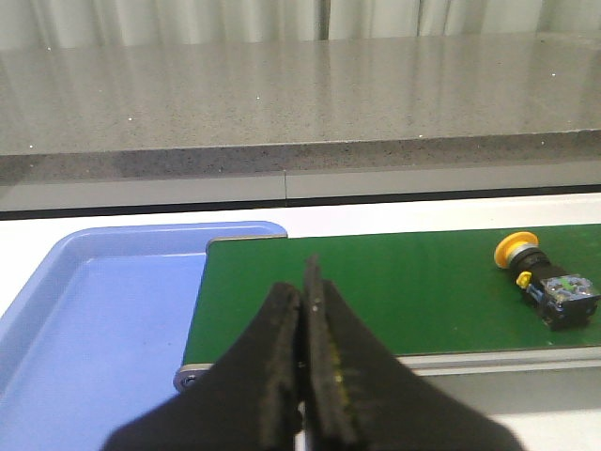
the spot at (159, 131) vs the spot at (522, 245) nearer: the spot at (522, 245)
distance between the spot at (157, 31) and the spot at (522, 245): 93.4 cm
range to the spot at (380, 334): 34.2 cm
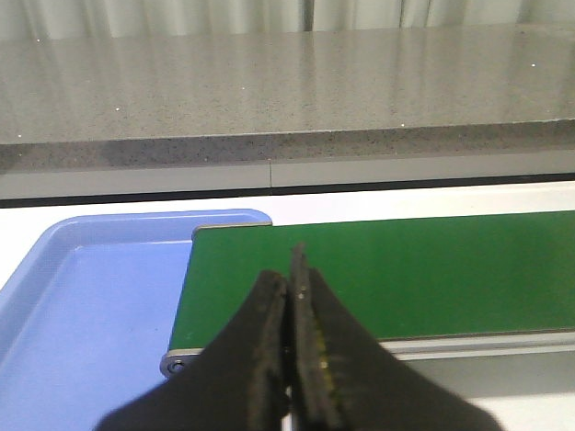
the spot at (199, 249) vs the spot at (488, 330) nearer: the spot at (488, 330)
distance between the spot at (353, 413) and the spot at (337, 95): 66.6 cm
range to the spot at (353, 413): 6.3 cm
